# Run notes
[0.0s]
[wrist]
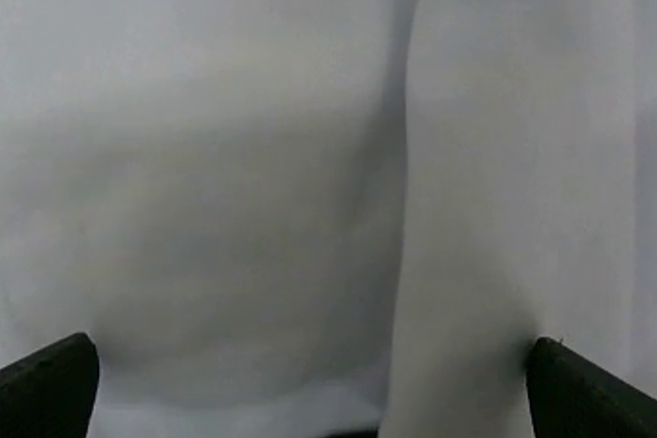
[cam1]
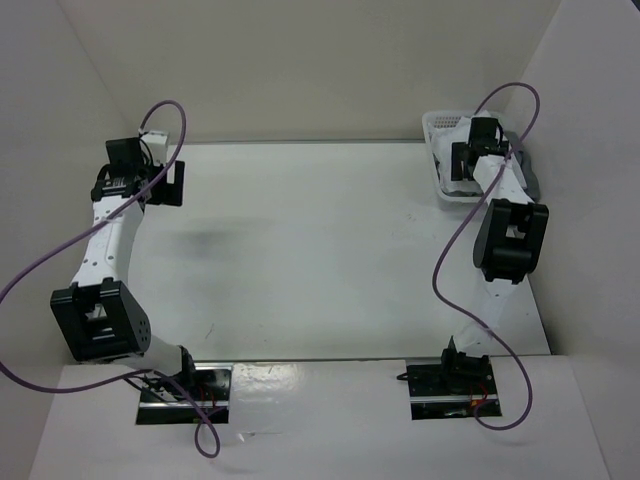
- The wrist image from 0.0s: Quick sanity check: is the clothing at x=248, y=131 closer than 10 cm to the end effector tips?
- Yes
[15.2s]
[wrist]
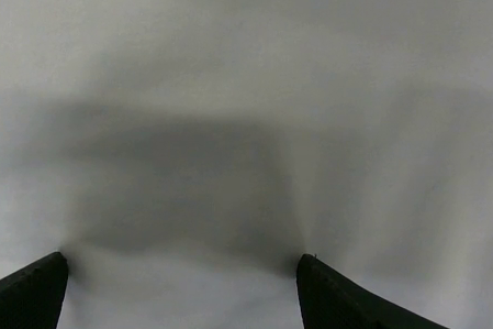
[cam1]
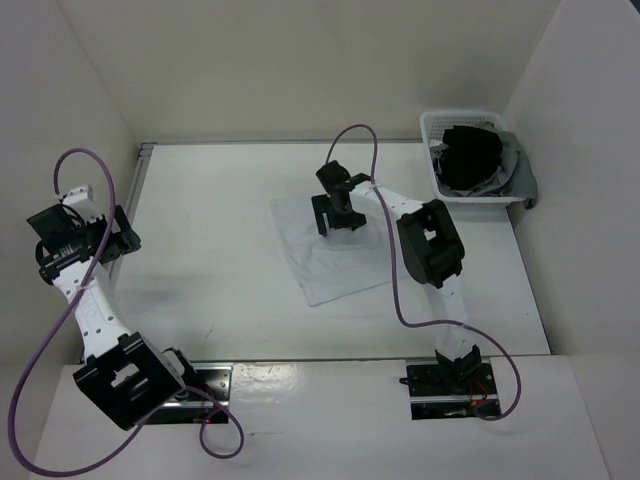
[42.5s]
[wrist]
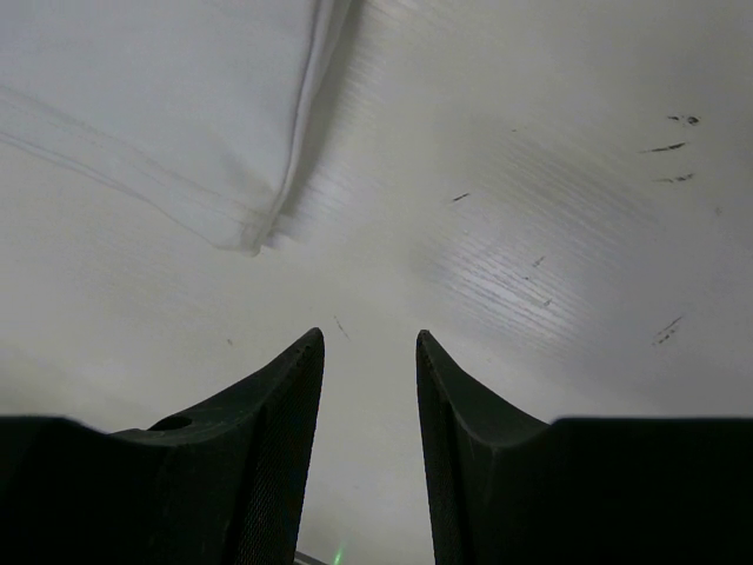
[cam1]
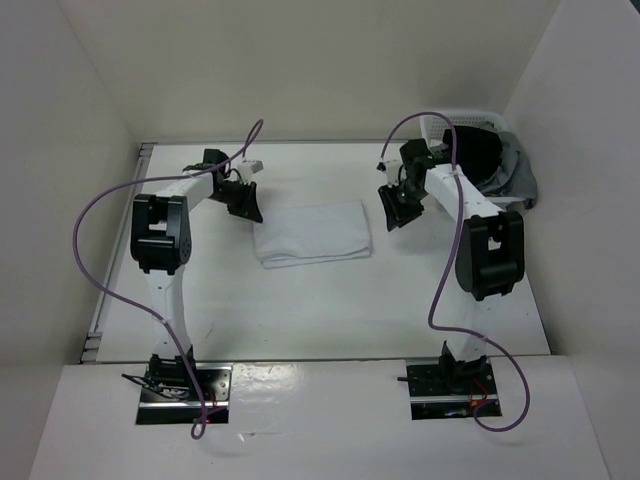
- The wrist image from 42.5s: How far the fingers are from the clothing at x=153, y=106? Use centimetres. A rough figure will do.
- Around 15 cm
